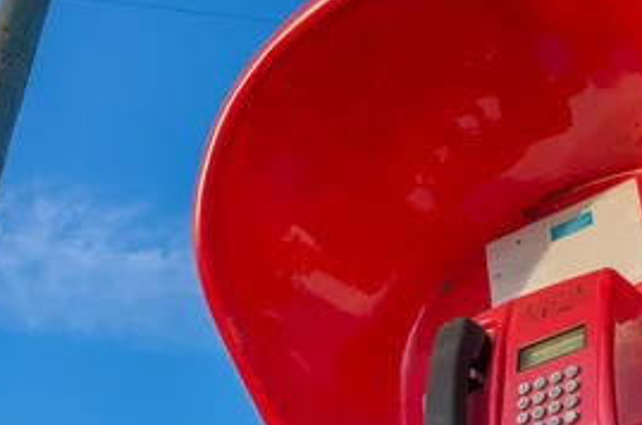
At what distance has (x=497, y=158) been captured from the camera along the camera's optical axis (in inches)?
66.2

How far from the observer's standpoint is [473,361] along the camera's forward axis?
1.34 m

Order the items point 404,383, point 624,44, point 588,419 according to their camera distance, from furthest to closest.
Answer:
point 404,383, point 624,44, point 588,419

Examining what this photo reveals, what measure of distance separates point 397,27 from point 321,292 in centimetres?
45

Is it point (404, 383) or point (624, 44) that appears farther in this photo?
point (404, 383)

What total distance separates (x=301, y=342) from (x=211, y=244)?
206 millimetres

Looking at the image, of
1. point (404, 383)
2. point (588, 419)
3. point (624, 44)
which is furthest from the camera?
point (404, 383)

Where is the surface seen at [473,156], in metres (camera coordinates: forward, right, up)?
(1.69, 0.24, 0.09)

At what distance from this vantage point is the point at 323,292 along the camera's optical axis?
1.75 metres

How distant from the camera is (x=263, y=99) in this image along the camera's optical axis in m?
1.65

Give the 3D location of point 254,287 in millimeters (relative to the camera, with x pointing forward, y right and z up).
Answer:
(1716, -103, -118)

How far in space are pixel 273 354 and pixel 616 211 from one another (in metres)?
0.57

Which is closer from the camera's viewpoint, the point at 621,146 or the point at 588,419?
the point at 588,419

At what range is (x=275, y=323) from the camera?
5.61 feet

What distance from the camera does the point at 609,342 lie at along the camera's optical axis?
1.25 meters

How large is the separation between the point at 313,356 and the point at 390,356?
13 cm

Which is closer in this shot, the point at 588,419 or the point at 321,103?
the point at 588,419

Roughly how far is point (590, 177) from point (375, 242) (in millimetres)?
366

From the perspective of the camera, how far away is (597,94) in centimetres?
155

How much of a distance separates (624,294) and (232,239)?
64 cm

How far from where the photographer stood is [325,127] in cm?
169

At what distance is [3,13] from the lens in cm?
301

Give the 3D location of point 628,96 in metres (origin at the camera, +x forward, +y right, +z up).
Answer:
(1.53, 0.44, 0.17)
